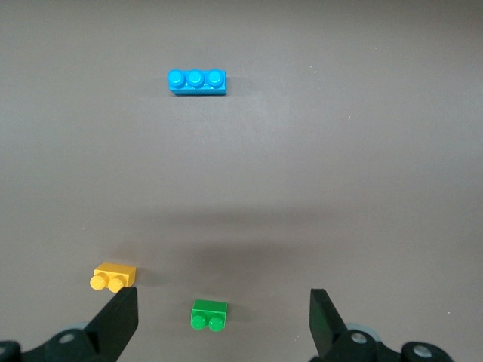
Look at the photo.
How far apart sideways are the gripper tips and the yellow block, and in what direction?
left: 226 mm
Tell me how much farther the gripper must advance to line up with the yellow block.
343 mm
